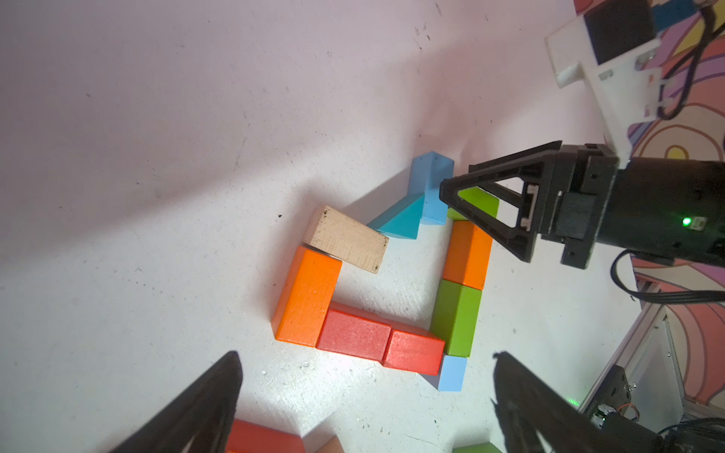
measured depth of the spot at pixel <176, 245>: 0.166 m
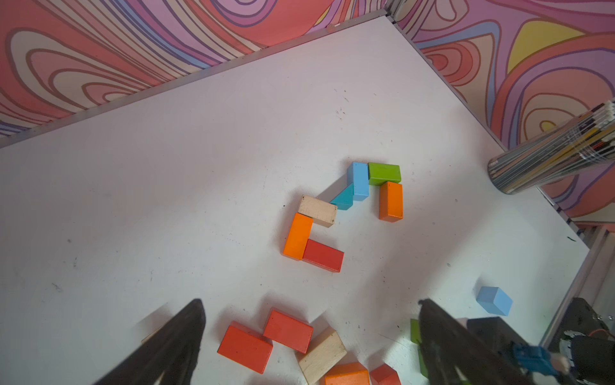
measured depth of the spot at pixel <489, 315>: 0.361 m
